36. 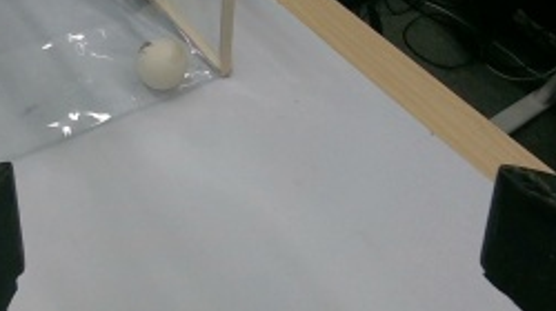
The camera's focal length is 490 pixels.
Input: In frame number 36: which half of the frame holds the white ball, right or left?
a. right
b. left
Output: b
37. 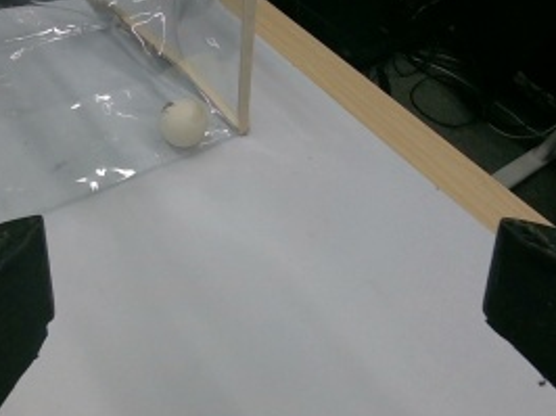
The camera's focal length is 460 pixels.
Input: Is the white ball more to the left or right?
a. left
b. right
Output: a
